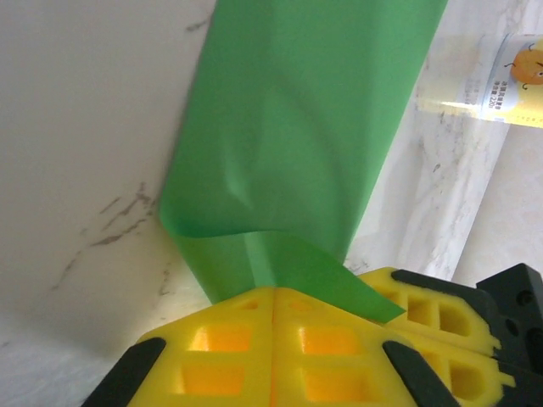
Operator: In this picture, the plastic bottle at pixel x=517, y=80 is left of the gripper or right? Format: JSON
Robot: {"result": "right"}
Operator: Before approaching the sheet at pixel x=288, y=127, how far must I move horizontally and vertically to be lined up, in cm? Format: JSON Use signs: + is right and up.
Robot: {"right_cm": 0, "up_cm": 5}
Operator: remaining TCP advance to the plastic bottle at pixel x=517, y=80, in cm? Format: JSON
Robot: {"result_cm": 22}
